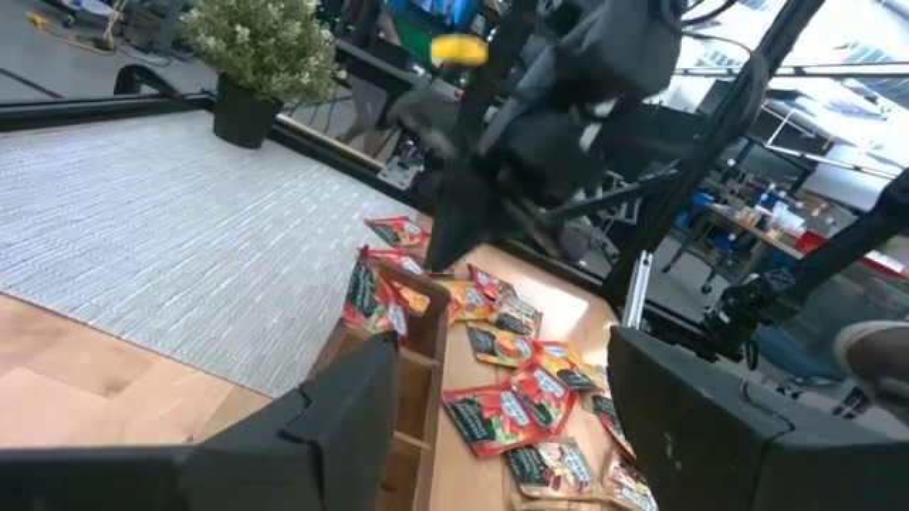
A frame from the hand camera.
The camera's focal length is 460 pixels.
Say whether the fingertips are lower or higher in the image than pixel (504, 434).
higher
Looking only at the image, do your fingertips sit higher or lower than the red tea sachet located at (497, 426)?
higher
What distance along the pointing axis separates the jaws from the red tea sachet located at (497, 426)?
194 mm
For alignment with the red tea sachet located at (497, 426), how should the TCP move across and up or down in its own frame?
20 mm right / 188 mm down
